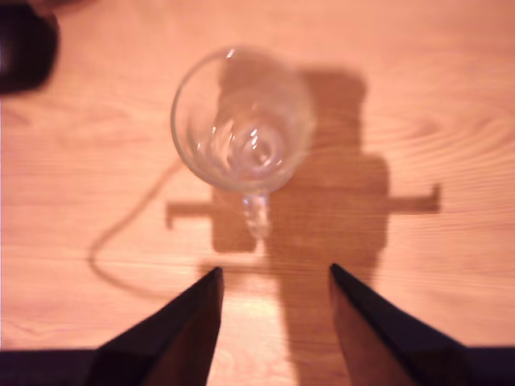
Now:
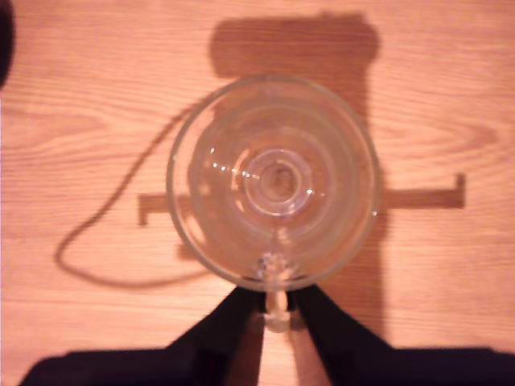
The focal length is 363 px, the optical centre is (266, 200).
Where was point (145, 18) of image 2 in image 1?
[163, 31]
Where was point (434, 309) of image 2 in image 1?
[395, 266]
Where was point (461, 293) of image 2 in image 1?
[417, 252]
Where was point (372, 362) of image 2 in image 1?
on the gripper
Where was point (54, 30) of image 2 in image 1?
[89, 39]
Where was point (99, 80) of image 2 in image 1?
[124, 78]
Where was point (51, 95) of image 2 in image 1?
[85, 90]
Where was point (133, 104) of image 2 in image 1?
[151, 98]
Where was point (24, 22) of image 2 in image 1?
[65, 32]
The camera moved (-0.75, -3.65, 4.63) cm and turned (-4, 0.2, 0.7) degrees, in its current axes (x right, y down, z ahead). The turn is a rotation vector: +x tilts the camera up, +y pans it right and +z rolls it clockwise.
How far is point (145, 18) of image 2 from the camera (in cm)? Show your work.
Match in image 1: (163, 31)
Lens distortion: small
Corrected for the turn = (163, 31) rotated by (4, -0.2, -0.7) degrees = (156, 0)
Disparity in y = 0 - 18 = -18 px
Pixels from centre = 0 - 200 = -200 px
Depth = (focal length × move down - pixels from centre × move ahead) / disparity = (363 × (-3.65) - (-200) × 4.63) / (-18) = (-1324.95 - (-926)) / (-18) = -398.95 / (-18) = 22.2 cm
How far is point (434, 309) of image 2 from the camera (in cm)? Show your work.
Match in image 1: (395, 266)
Lens distortion: small
Corrected for the turn = (395, 266) rotated by (4, -0.2, -0.7) degrees = (393, 238)
Disparity in y = 238 - 309 = -71 px
Pixels from centre = 238 - 200 = 38 px
Depth = (focal length × move down - pixels from centre × move ahead) / disparity = (363 × (-3.65) - 38 × 4.63) / (-71) = (-1324.95 - 175.94) / (-71) = -1500.89 / (-71) = 21.1 cm
